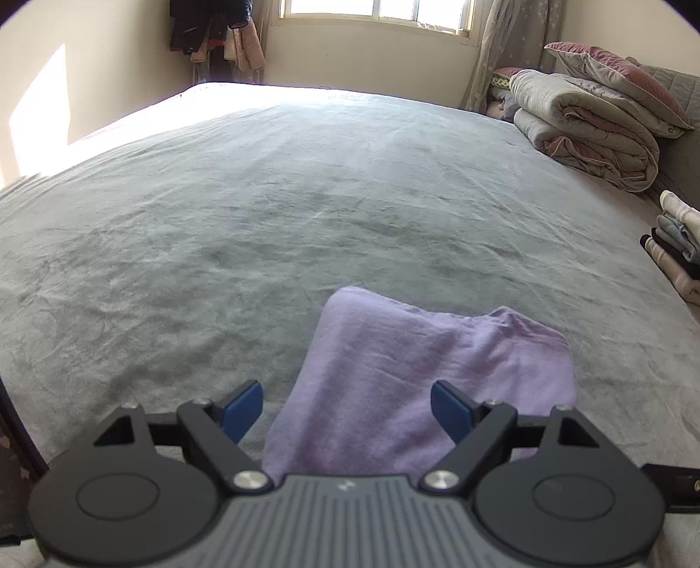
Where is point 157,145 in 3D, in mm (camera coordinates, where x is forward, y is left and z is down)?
(537, 390, -337)

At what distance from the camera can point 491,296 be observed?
277mm

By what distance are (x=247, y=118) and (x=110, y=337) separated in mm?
717

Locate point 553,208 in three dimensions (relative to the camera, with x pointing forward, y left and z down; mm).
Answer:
(471, -363, -173)

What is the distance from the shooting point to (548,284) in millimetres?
302

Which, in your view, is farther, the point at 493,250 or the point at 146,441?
the point at 493,250

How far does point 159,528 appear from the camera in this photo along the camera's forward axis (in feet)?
0.13

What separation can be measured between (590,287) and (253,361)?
37.3 centimetres

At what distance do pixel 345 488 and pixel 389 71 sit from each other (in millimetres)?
2554

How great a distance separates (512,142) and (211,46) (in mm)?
2054

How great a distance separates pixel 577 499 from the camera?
0.04 metres

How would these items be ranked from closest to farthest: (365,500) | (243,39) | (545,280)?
(365,500)
(545,280)
(243,39)

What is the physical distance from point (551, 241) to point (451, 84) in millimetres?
2205

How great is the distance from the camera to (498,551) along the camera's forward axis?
0.123 feet

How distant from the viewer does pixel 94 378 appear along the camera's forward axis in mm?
174

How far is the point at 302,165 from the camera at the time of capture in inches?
17.95

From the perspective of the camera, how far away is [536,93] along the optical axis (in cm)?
80.9

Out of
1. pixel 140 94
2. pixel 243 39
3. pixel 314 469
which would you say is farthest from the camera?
pixel 243 39

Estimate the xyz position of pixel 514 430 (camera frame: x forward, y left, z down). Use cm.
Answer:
(8.7, -5.2, 3.8)

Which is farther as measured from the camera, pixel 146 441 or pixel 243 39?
pixel 243 39

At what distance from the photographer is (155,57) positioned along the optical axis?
1402 mm

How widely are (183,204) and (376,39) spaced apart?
2.31m

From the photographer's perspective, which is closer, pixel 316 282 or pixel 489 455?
pixel 489 455
